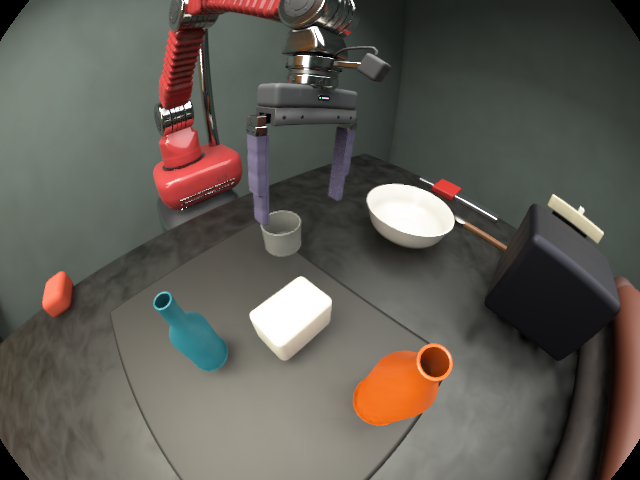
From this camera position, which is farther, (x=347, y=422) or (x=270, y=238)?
(x=270, y=238)

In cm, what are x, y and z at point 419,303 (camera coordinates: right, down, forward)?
(17.2, 11.0, 35.7)

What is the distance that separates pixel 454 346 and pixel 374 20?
243.6 cm

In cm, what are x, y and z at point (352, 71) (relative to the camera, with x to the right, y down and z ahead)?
(28.1, -145.9, 157.8)

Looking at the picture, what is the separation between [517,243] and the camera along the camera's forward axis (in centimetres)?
29.7

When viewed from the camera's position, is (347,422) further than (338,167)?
No

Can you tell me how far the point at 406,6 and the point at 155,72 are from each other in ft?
8.34

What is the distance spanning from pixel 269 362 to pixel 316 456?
13.5 centimetres

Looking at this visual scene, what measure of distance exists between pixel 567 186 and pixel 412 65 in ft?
6.65

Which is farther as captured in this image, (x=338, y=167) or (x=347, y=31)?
(x=338, y=167)

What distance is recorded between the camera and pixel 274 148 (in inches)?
60.88

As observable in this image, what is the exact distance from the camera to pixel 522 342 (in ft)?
0.89

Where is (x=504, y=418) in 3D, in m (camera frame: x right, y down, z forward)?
(0.277, 0.268, 0.182)

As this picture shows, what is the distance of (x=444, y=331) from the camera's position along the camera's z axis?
313mm

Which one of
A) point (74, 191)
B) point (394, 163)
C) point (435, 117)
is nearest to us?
point (74, 191)

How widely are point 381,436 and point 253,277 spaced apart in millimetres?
303

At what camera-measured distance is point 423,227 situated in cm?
50.4

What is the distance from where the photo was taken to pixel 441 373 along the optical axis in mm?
125

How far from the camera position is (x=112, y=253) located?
1.02 m

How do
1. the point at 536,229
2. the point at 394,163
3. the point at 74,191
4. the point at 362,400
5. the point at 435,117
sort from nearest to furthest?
the point at 362,400 → the point at 536,229 → the point at 74,191 → the point at 435,117 → the point at 394,163

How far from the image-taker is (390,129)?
2.40 meters

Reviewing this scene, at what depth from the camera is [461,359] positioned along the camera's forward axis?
0.893 ft

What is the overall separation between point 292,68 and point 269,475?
0.46 meters
